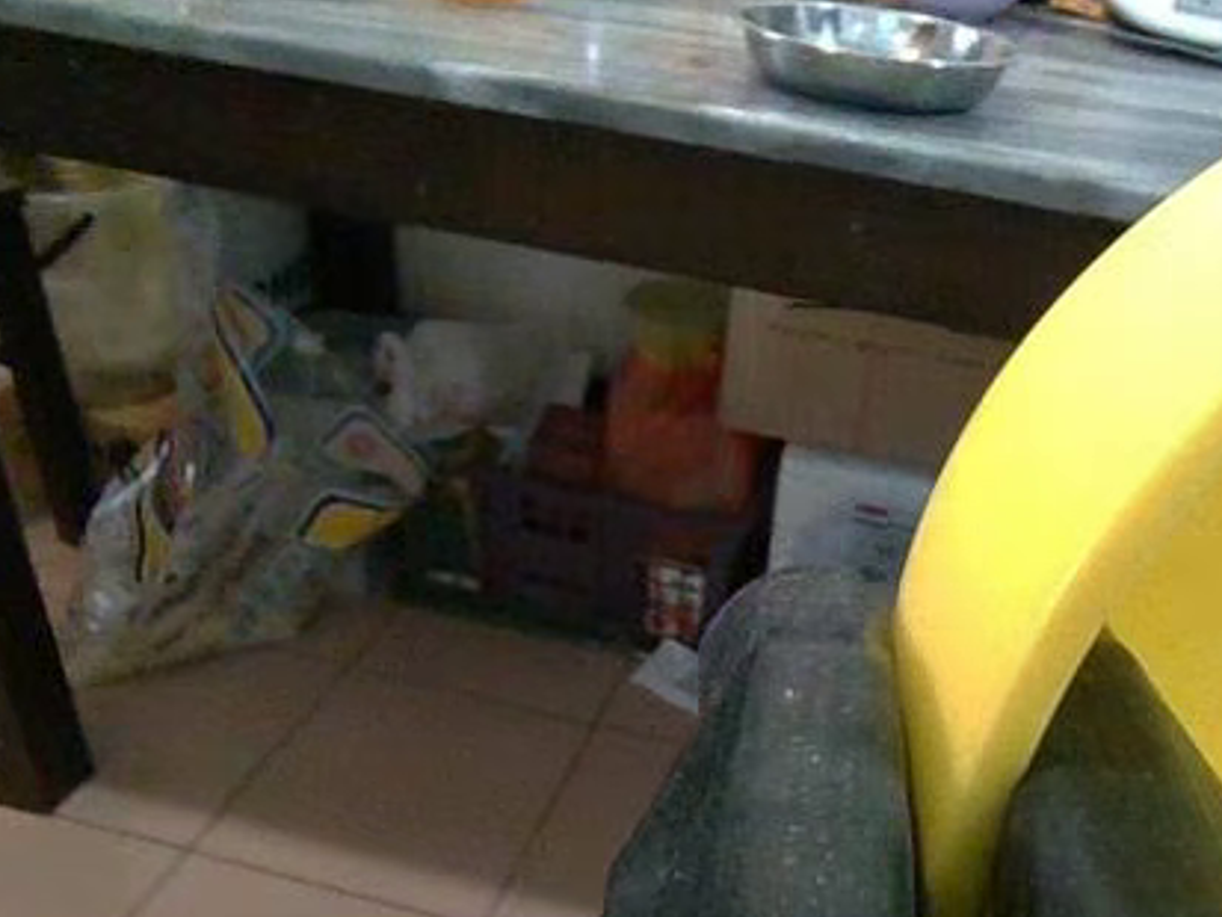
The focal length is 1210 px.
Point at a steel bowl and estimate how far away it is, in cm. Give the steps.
Position in the image: (921, 66)
Opposite edges: (746, 35), (997, 77)
Size in pixels = sqrt((997 - 746)**2 + (77 - 35)**2) = 254 px
Physical size ~ 12.9 cm
Distance = focal length * physical size / size in pixels = 1210 * 12.9 / 254 = 61.5 cm
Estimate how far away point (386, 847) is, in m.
1.053
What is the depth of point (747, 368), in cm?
112.8
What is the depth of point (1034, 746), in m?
0.065
